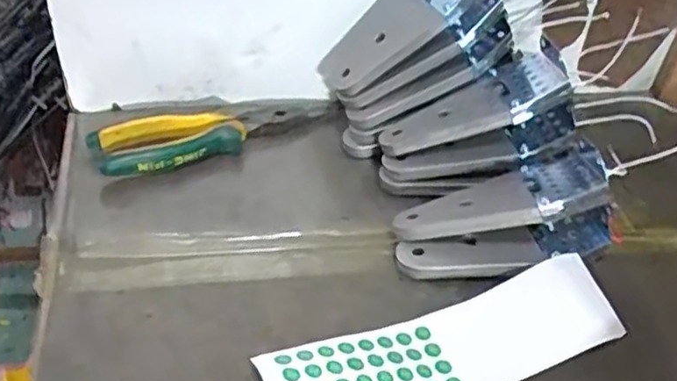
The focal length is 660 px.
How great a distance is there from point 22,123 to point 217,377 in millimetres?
295

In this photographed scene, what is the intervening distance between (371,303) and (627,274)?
18.3 cm

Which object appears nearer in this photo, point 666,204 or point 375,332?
point 375,332

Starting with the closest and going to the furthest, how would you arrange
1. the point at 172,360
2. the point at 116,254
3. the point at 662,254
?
the point at 172,360
the point at 116,254
the point at 662,254

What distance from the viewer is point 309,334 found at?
0.39 m

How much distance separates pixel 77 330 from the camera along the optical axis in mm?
379

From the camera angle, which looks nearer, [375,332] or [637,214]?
[375,332]

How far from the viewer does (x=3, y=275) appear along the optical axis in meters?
1.37

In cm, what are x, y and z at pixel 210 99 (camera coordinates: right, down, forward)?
(-10.5, -7.4, 54.2)

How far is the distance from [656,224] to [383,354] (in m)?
0.26

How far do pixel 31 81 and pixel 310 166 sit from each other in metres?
0.23

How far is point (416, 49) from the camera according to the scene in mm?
488

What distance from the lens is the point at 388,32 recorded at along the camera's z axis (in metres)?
0.50

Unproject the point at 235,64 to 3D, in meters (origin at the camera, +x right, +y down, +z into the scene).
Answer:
(-0.083, -0.101, 0.534)

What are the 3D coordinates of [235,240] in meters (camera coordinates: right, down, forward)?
(-0.069, 0.033, 0.443)

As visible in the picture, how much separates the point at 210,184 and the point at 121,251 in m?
0.09

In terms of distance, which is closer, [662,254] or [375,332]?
[375,332]

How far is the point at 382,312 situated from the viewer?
1.357ft

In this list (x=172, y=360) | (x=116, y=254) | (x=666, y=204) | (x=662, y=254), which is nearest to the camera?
(x=172, y=360)

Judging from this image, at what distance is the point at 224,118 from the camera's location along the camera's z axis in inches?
20.27

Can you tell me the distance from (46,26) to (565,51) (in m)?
0.43

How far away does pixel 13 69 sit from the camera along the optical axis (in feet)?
1.72

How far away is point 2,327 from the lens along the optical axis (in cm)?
124.7
